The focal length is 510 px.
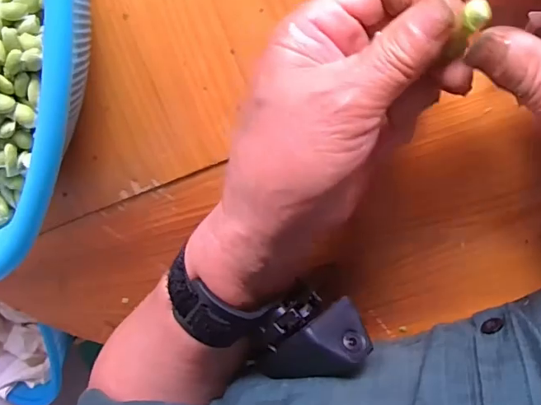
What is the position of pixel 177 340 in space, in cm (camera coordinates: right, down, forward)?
(-5.0, 6.9, 24.7)

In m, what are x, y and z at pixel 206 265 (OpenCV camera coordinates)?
(-0.028, 0.027, 0.217)

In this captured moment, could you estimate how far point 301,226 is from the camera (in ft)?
0.654

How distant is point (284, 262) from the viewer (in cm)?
21.7

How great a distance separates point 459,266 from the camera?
271 mm

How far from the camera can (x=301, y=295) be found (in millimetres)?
243

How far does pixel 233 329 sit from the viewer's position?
226mm

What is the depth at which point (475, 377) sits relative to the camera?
21.6 cm

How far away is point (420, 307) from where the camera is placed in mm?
288

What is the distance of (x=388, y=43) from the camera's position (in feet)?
0.576

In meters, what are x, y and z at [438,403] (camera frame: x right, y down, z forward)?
(0.068, 0.094, 0.210)

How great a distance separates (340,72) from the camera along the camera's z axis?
17.7cm
